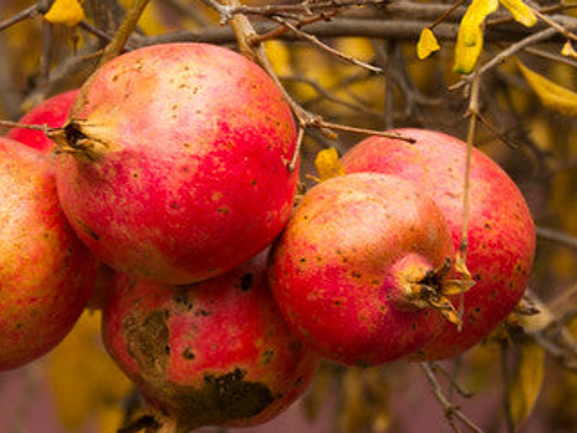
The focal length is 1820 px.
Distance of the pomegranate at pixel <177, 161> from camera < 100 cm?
Yes.
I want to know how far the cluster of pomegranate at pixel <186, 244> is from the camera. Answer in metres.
0.596 m.
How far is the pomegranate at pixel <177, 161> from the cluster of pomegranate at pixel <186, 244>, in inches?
1.1 in.
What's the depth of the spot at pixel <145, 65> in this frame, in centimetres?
61.3 cm.
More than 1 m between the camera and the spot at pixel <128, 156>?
No.
